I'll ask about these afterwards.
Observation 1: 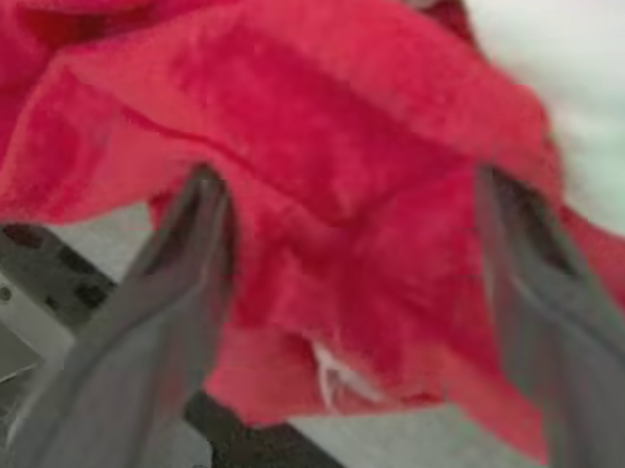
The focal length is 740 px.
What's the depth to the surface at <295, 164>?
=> approximately 5.0 in
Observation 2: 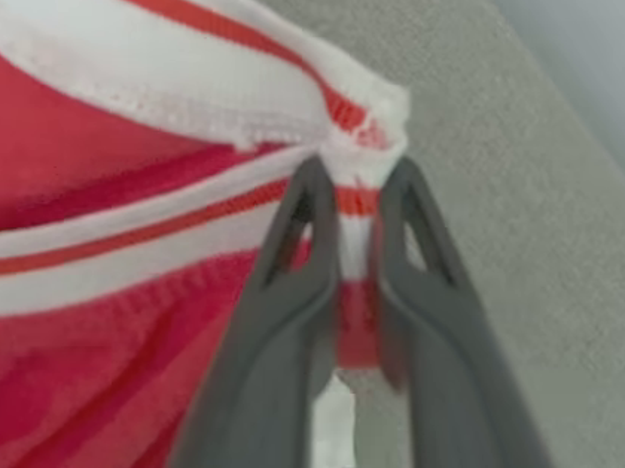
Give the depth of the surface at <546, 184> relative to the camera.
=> approximately 11.8 in
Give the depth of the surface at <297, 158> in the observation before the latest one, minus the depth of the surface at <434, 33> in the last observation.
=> -5.8 in
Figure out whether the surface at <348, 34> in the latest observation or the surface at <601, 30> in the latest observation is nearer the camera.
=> the surface at <348, 34> in the latest observation
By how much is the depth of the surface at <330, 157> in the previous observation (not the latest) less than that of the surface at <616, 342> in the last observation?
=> 7.5 in
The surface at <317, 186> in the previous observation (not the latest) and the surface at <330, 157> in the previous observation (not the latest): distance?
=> approximately 0.2 in
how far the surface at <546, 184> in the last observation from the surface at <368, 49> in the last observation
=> approximately 3.9 in
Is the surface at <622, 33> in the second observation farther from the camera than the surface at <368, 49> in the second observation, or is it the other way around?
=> the surface at <622, 33> in the second observation
